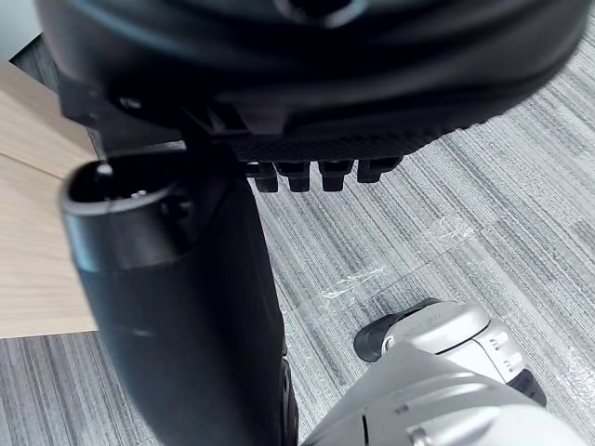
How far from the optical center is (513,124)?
0.559 metres

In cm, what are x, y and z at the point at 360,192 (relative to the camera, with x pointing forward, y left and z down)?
(60.1, -12.3, -7.2)

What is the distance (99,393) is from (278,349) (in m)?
0.800

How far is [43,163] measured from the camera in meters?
0.597

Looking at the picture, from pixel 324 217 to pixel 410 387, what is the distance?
18.34 inches

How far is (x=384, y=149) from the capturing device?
7.8cm

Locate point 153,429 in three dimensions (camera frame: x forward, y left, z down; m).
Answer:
(0.060, 0.032, 0.044)

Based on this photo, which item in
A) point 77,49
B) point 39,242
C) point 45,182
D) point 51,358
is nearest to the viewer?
point 77,49

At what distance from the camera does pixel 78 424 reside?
63.6 centimetres

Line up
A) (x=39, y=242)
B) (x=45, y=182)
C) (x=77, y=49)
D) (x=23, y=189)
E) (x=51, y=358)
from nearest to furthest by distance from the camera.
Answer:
(x=77, y=49) → (x=39, y=242) → (x=23, y=189) → (x=45, y=182) → (x=51, y=358)

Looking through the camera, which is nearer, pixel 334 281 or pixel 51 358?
pixel 334 281

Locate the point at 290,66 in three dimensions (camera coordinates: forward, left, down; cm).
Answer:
(4.9, 0.2, -2.8)

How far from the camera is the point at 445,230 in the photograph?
54.5 centimetres

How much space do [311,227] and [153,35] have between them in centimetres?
56.7

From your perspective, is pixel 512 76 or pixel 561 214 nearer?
pixel 512 76

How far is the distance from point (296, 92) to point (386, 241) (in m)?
0.544

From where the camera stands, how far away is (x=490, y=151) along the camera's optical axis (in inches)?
21.97

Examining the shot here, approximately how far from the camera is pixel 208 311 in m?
0.056

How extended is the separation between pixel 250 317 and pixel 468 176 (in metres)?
0.609

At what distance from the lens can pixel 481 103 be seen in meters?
0.060

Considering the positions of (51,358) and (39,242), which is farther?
(51,358)

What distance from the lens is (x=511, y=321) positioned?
1.606ft
